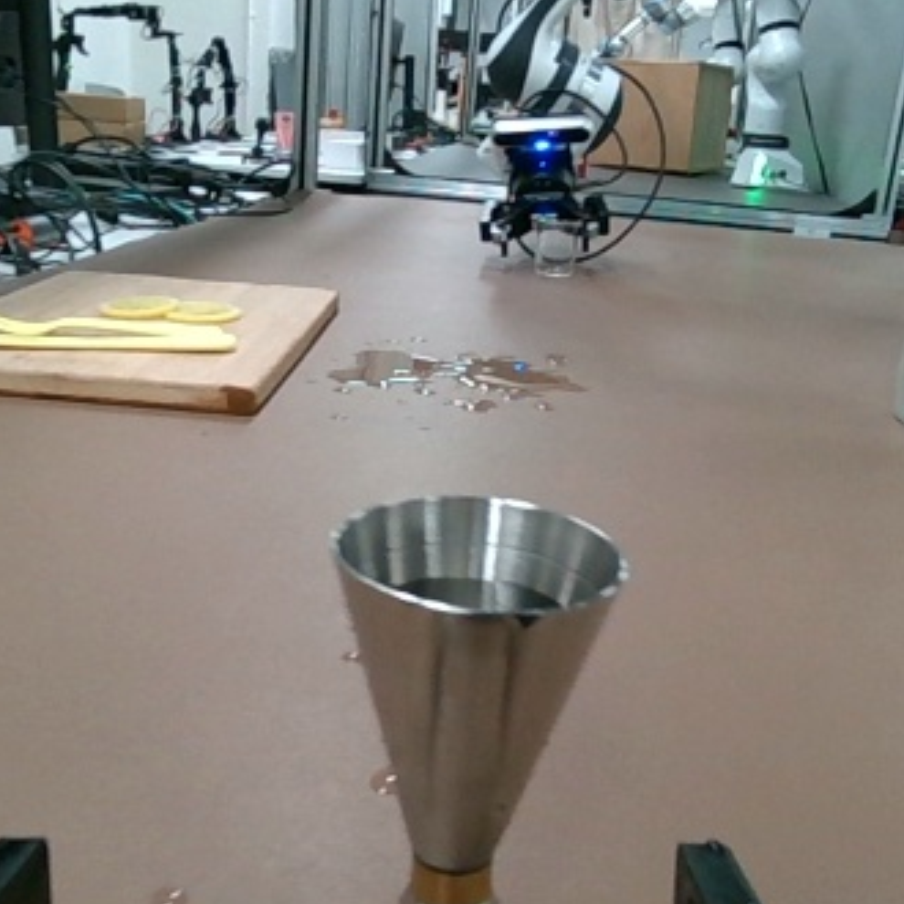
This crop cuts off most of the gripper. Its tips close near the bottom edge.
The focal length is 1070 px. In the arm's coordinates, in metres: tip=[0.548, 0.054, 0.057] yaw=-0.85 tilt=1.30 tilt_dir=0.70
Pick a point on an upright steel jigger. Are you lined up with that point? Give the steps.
Upright steel jigger: pixel (478, 776)
Spot straight below the gripper: below the image
Error right in the image ≈ 0.017 m
Error up in the image ≈ 0.009 m
Image right, in the arm's axes = (cos(yaw), sin(yaw)) = (cos(-0.85), sin(-0.85)) = (0.660, -0.751)
Image up, in the arm's axes = (-sin(yaw), cos(yaw)) = (0.751, 0.660)
Move = error right × image right + error up × image up = 0.017 × (0.660, -0.751) + 0.009 × (0.751, 0.660) = (0.018, -0.007) m
Goal = tip + move = (0.548, 0.054) + (0.018, -0.007) = (0.566, 0.047) m
Distance to move = √(0.018² + (-0.007)²) = 0.019 m
Lined up (within 0.02 m)? 0.019 < 0.02, so yes
